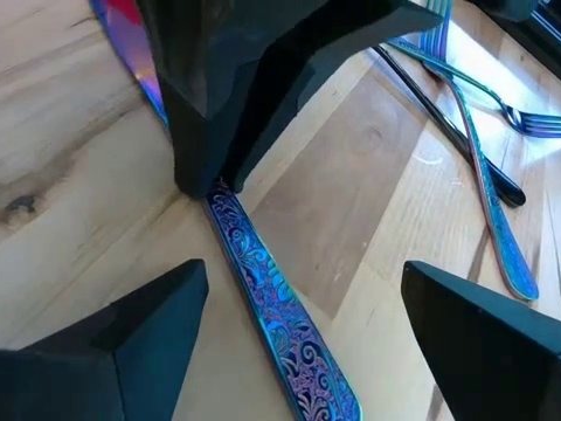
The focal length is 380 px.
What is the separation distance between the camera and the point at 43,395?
0.133ft

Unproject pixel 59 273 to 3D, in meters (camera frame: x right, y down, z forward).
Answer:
(-0.056, 0.016, 0.092)

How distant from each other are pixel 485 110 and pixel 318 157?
168mm

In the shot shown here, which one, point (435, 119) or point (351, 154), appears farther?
point (435, 119)

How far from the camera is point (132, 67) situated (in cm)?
13.5

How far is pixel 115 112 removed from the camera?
0.123 metres

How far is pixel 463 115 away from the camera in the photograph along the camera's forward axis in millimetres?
236

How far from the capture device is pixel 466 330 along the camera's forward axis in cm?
7.4

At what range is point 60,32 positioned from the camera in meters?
0.128

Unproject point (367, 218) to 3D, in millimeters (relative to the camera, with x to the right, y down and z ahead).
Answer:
(35, 3, 156)

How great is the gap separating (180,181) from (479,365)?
0.091 m

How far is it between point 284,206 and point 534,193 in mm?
185

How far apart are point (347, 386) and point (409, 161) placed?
0.382 feet

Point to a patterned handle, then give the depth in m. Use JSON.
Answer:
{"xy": [269, 291], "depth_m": 0.116}

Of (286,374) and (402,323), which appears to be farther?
(402,323)

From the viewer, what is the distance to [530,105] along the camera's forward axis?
302mm

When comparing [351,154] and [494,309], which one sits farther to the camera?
[351,154]

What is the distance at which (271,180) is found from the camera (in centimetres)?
14.1
